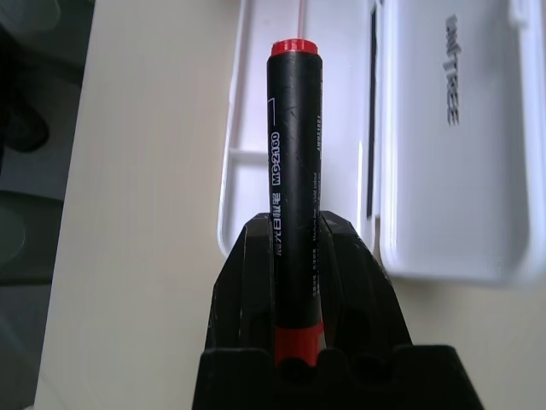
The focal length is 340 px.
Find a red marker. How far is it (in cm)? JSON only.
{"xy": [294, 172], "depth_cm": 10.6}
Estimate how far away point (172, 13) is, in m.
0.21
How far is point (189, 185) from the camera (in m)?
0.20
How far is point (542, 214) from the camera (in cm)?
10.3
